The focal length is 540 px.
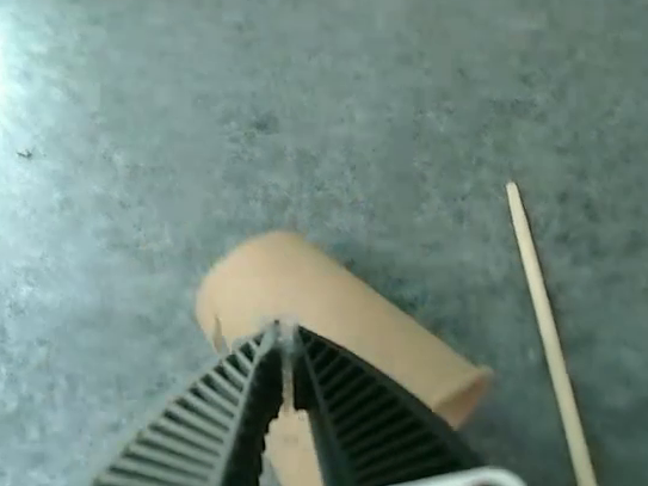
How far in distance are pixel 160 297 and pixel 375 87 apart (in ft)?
0.464

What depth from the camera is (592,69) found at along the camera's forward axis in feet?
0.825

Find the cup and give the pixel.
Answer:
(349, 325)

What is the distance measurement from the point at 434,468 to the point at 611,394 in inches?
5.79

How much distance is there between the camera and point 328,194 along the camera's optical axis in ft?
0.797

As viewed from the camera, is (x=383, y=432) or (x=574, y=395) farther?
(x=574, y=395)

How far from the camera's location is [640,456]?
0.191 meters

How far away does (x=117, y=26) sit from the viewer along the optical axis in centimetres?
31.0

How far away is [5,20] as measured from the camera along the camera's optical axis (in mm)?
328

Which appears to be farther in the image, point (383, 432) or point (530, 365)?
point (530, 365)

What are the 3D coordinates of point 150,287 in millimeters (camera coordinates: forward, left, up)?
(236, 75, -19)

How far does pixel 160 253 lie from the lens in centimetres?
24.1

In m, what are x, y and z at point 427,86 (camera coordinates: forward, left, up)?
(0.261, -0.050, 0.075)

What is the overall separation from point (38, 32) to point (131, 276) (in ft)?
0.585

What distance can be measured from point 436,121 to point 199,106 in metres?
0.118

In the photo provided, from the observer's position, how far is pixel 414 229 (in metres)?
0.230

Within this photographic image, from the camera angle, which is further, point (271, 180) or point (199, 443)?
point (271, 180)

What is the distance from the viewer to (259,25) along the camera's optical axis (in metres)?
0.295
